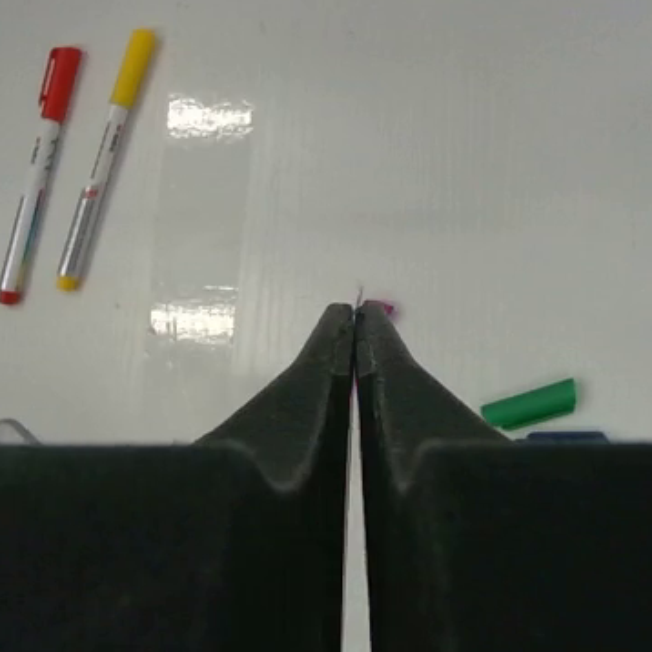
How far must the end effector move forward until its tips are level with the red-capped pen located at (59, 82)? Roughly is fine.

0.22 meters.

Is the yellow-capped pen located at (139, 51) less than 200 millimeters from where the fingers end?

Nope.

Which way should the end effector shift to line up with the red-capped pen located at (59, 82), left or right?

Left.

